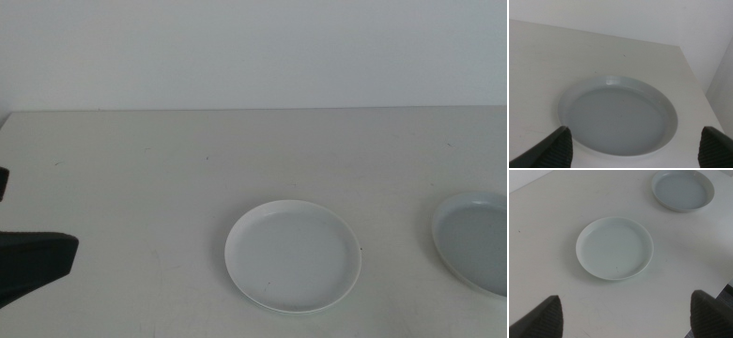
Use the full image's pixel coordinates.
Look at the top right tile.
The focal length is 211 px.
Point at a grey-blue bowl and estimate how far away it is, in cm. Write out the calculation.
Position in the image: (617, 115)
Endpoints: (557, 110), (677, 121)
Apparent size = √((677 − 557)² + (121 − 110)²) = 121 px
True size ≈ 18.5 cm
Depth = focal length × true size ÷ apparent size = 211 × 18.5 ÷ 121 = 32.3 cm
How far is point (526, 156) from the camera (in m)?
0.082
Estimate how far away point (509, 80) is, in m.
0.375
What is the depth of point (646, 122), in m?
0.338
